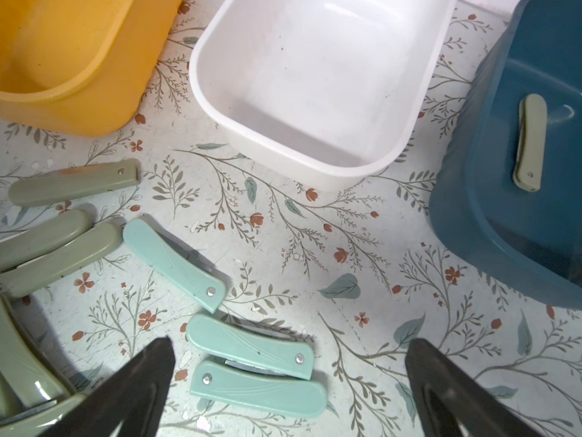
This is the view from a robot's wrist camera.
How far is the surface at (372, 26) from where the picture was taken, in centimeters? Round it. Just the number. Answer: 27
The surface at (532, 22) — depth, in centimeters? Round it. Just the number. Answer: 23
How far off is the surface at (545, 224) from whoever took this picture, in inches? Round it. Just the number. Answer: 9
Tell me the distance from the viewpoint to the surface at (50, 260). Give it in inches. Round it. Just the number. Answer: 7
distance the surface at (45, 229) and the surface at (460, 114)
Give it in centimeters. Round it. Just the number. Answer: 37
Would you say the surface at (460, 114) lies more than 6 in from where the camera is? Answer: yes
